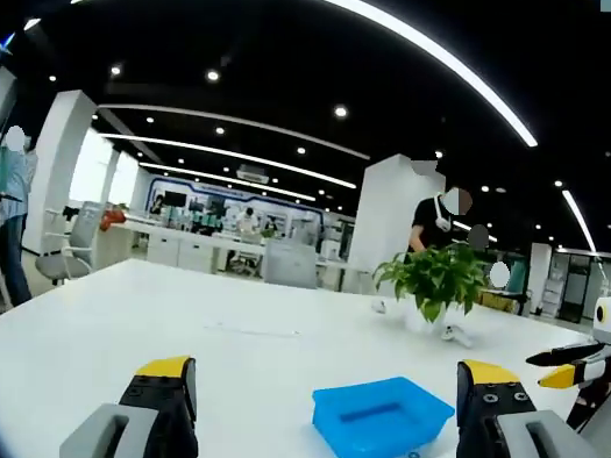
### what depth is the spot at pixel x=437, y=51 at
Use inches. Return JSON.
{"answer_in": 41.6}

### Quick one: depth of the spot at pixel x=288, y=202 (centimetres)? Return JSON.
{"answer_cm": 526.4}

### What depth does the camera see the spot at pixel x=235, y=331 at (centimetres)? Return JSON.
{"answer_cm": 51.9}

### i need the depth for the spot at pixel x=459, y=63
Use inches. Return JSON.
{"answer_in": 42.1}

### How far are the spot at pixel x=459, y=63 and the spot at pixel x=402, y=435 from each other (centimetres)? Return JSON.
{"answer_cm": 178.9}

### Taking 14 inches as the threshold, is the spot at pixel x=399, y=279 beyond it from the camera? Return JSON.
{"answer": true}

